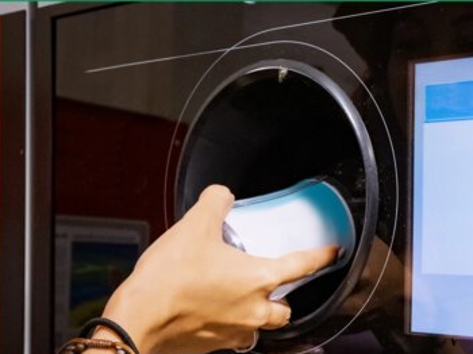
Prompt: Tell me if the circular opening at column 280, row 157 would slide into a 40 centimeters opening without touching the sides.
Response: Yes

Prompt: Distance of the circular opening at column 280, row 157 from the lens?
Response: Approx. 76.3 centimeters

